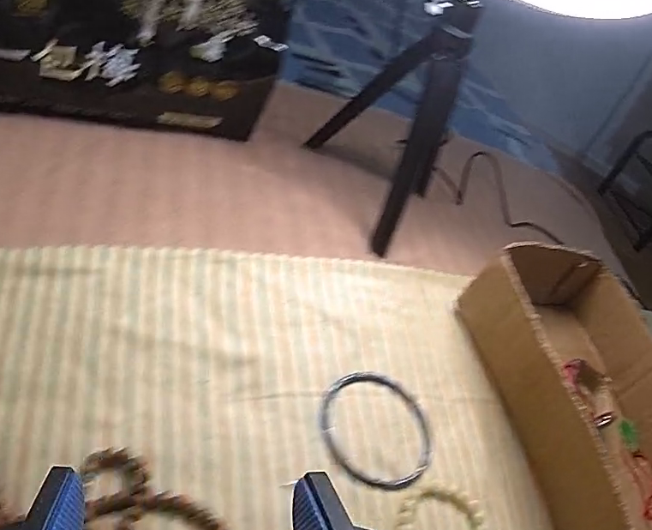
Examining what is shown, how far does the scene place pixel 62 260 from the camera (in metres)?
0.26

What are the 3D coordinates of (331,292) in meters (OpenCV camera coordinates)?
(0.004, 0.017, 0.334)

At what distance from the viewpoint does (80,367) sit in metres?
0.23

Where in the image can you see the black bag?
(128, 39)

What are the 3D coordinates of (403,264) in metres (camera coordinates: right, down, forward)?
(0.059, -0.001, 0.403)

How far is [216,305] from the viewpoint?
28.9 cm

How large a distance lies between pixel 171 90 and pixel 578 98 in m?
2.00

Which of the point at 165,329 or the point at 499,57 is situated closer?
the point at 165,329

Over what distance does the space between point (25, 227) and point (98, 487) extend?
16.3 cm

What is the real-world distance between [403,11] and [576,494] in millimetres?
1188

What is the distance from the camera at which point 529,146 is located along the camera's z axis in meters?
0.80

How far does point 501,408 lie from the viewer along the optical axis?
0.33 metres

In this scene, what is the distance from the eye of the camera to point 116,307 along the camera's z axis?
10.10 inches

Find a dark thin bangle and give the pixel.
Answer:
(373, 431)

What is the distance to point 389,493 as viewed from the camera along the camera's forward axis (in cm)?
25.2

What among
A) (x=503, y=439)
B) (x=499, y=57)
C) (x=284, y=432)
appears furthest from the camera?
(x=499, y=57)

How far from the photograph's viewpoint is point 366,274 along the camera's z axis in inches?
14.15

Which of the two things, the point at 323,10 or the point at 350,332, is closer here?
the point at 350,332

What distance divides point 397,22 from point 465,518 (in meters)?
1.04
